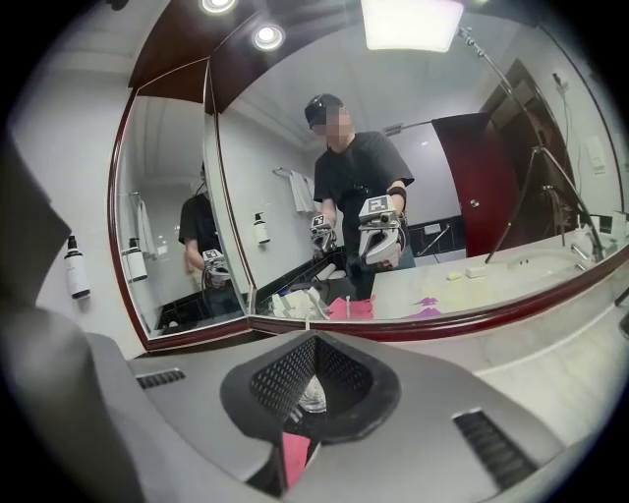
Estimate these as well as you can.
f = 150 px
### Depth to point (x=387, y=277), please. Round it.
From the look of it, point (x=387, y=277) is 68 cm from the camera.

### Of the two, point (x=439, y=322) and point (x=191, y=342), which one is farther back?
Comparing point (x=439, y=322) with point (x=191, y=342), the object at greater depth is point (x=191, y=342).

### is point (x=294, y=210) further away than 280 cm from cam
no

